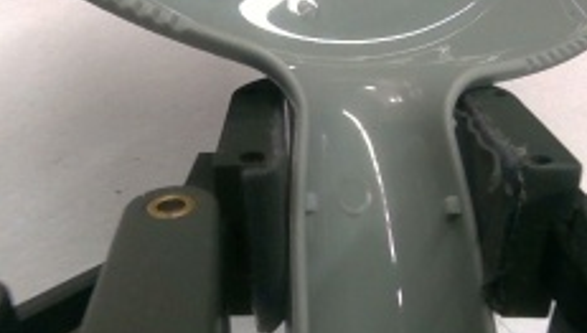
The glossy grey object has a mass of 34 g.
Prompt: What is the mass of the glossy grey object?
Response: 34 g

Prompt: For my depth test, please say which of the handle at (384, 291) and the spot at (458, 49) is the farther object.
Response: The spot at (458, 49)

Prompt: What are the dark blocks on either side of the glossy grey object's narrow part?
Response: Gripper fingers

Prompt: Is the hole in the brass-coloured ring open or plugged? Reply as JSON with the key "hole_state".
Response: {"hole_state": "open"}

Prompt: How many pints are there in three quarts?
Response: There are six pints in three quarts.

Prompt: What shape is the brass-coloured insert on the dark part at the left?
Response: It is a round ring with a hole in the middle.

